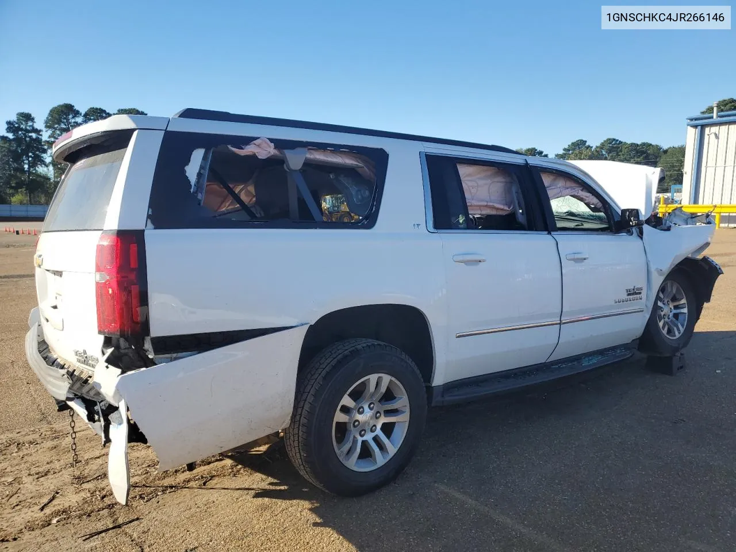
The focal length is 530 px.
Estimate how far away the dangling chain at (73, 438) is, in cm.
322.9
